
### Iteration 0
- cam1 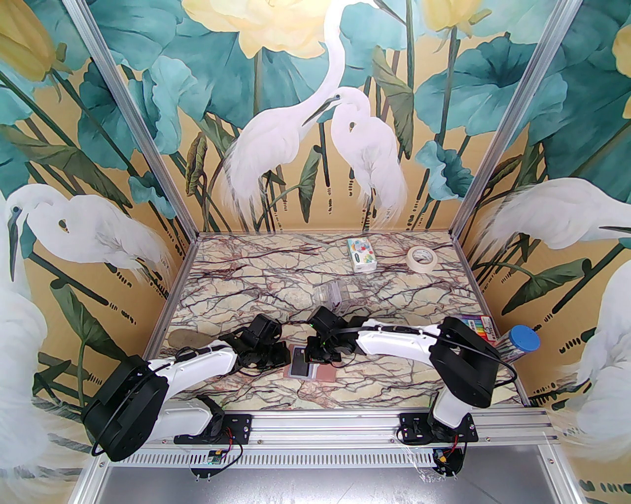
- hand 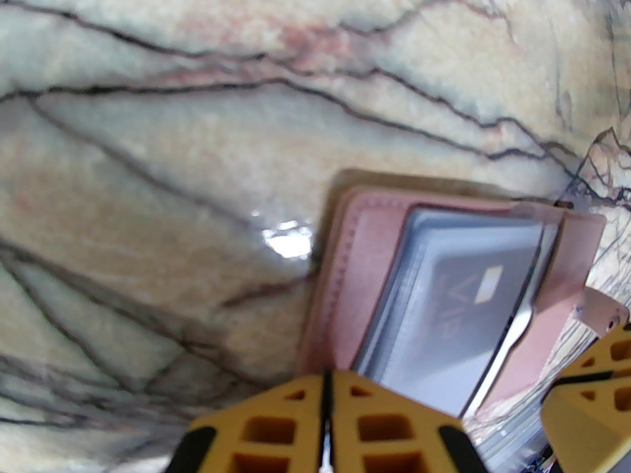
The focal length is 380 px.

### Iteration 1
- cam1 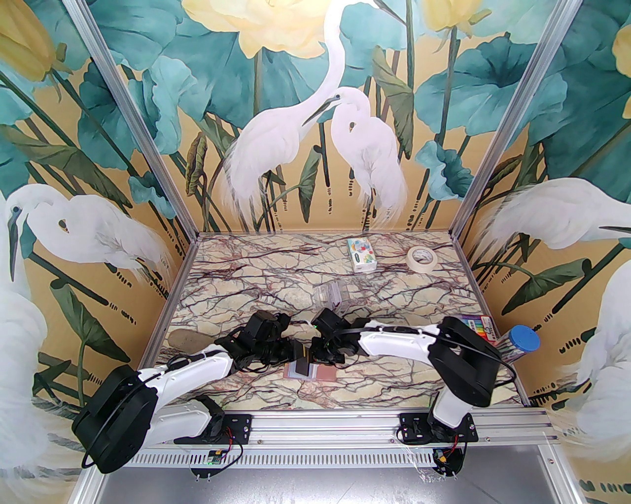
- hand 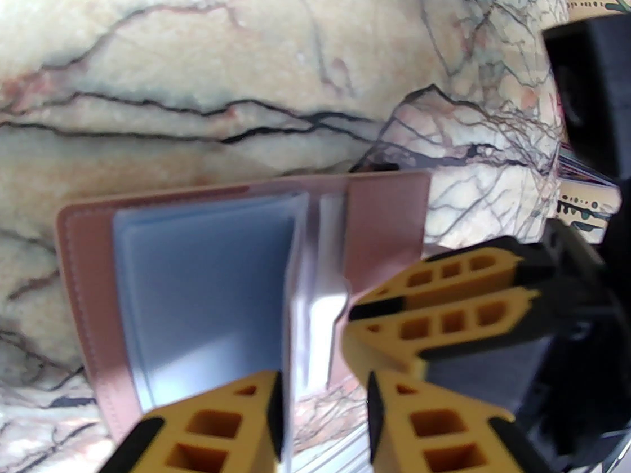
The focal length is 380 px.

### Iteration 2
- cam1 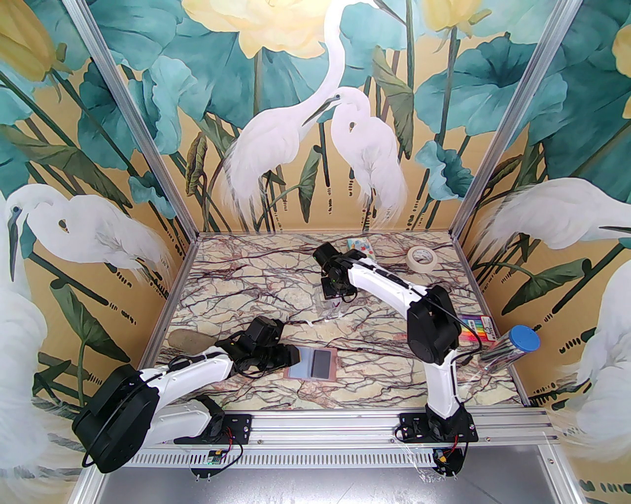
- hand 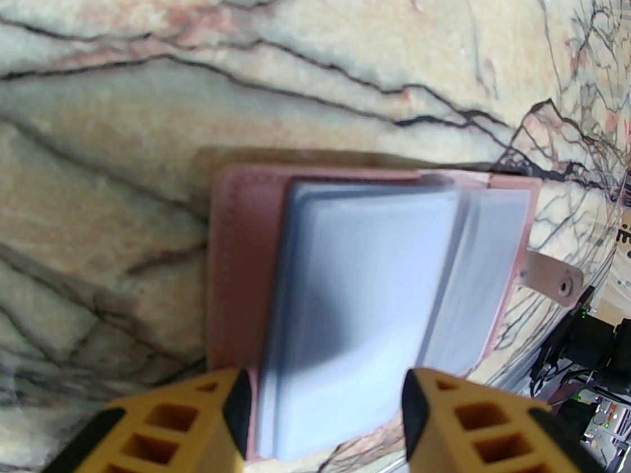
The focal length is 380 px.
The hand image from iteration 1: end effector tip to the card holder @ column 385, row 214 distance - 8.6cm
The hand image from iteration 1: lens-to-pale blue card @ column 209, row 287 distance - 10.4cm
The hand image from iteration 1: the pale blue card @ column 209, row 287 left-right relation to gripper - Left
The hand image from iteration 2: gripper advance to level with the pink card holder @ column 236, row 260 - 0.5cm
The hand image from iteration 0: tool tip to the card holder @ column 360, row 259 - 3.7cm
